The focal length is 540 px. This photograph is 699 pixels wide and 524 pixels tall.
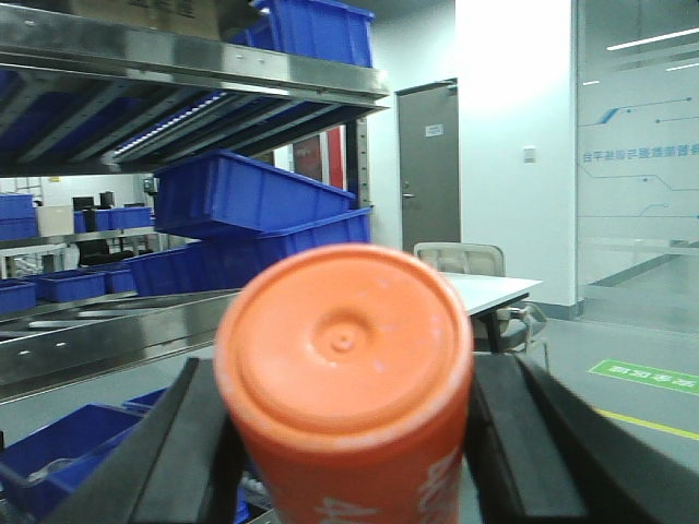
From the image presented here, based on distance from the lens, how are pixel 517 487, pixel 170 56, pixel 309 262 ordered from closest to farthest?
pixel 517 487 → pixel 309 262 → pixel 170 56

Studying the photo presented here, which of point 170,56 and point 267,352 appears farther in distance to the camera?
point 170,56

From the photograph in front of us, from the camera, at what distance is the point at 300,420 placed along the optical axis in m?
0.081

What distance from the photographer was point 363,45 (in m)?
1.070

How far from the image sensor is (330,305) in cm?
9.5

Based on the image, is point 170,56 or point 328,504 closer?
point 328,504

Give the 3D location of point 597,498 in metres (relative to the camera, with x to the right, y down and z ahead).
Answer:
(0.034, 0.034, 0.073)

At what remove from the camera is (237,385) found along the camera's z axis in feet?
0.284

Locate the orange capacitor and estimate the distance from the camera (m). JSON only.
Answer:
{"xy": [344, 370], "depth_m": 0.086}

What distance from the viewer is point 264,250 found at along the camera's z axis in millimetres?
1047

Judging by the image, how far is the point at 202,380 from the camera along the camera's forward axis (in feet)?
0.334

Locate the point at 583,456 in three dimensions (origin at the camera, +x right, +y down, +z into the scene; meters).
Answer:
(0.033, 0.030, 0.077)

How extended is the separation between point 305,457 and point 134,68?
1.074m

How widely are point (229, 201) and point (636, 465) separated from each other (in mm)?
1015

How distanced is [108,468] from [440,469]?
0.171 feet

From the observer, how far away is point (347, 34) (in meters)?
1.069

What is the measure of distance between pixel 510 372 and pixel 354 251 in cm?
3.6

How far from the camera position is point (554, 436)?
0.086 meters
